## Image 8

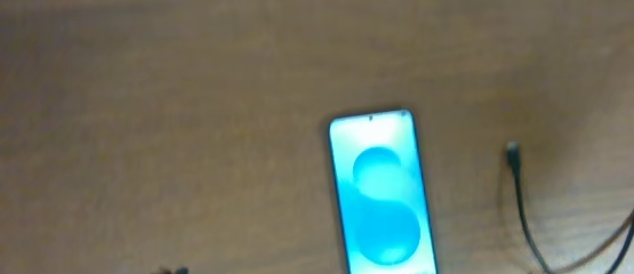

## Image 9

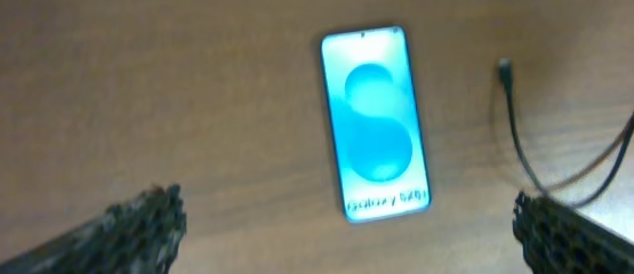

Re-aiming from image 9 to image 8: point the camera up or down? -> up
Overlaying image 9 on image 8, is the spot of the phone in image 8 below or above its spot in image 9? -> below
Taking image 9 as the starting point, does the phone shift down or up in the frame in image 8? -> down
